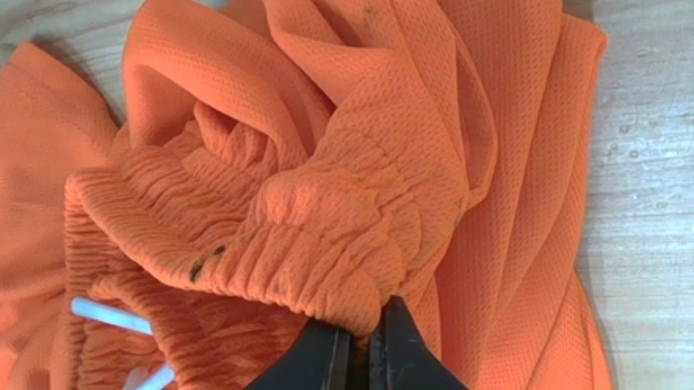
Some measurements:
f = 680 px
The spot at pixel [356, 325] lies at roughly 11.5 centimeters from the camera.
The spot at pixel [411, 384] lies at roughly 9.0 centimeters from the camera.
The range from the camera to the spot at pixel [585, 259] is 25.6 centimeters.
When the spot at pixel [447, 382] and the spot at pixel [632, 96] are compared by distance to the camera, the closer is the spot at pixel [447, 382].
